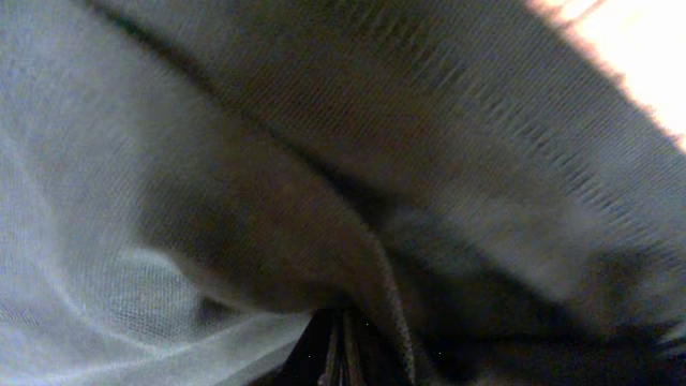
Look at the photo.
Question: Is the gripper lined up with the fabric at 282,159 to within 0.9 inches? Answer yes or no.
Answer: no

